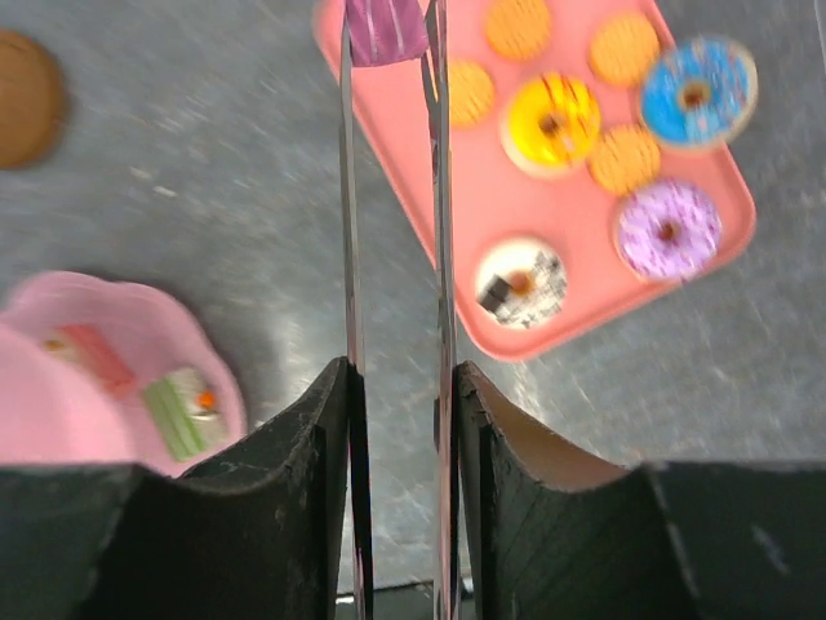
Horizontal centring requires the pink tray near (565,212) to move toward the left.
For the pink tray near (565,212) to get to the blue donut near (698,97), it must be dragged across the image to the right.
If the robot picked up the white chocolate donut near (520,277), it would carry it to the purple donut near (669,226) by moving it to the right in the frame.
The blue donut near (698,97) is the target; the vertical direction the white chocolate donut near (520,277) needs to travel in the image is up.
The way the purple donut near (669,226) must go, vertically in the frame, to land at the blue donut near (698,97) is up.
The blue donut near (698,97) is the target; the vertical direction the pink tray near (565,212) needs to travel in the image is up.
